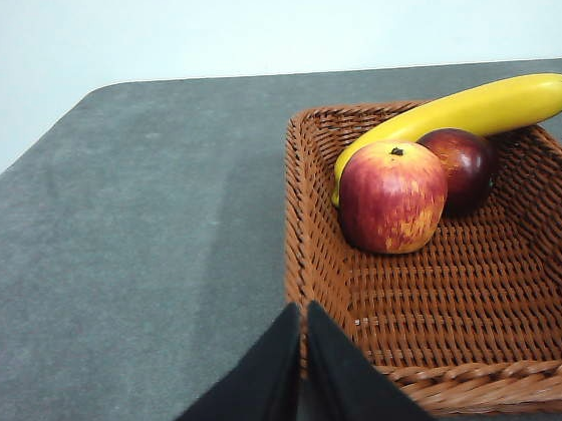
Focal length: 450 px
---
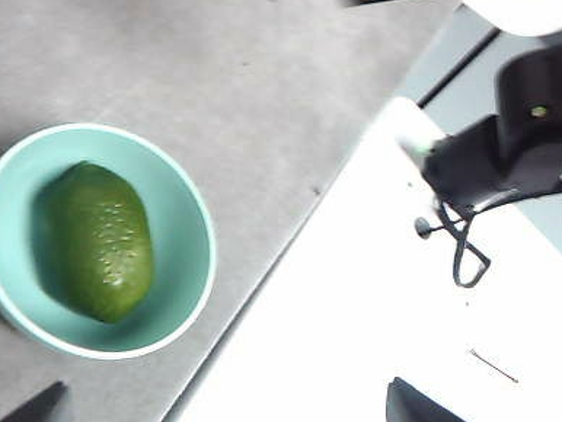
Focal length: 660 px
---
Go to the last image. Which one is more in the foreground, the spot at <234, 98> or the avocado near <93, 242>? The avocado near <93, 242>.
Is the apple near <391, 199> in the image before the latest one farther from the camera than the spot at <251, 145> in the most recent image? No.
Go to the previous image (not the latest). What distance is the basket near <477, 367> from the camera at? 18.4 cm.
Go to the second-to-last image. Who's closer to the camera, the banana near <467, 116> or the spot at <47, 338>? The spot at <47, 338>.
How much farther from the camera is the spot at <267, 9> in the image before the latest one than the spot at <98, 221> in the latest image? 32.1 cm.
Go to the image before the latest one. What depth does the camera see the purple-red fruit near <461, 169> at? 31.2 cm.
